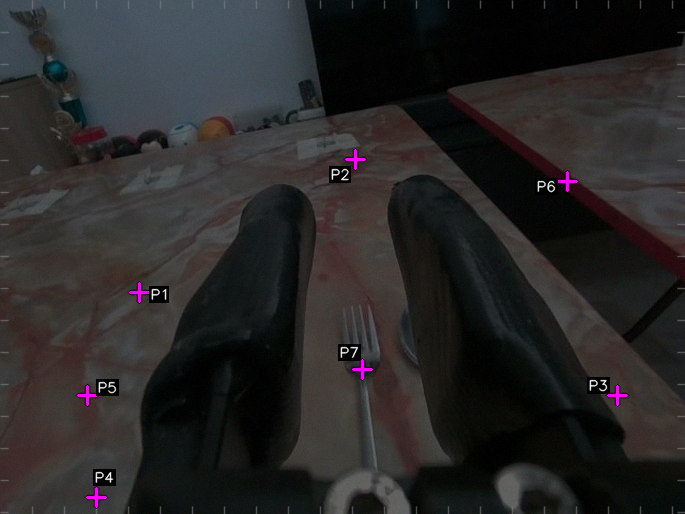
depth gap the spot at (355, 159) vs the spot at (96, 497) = 396 millimetres.
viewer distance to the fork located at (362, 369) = 258 millimetres.
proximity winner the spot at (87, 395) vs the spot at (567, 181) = The spot at (87, 395).
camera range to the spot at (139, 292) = 377 millimetres.
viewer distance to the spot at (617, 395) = 222 millimetres.
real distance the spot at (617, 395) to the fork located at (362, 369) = 134 millimetres.
